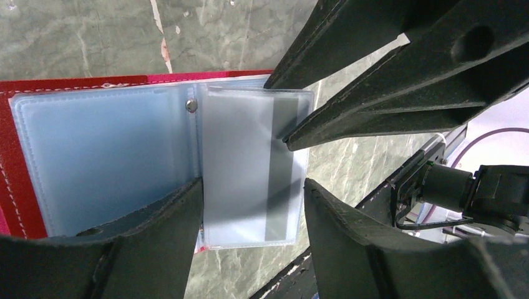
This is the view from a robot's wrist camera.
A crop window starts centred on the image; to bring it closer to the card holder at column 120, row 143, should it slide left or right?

left

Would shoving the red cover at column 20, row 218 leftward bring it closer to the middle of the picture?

no

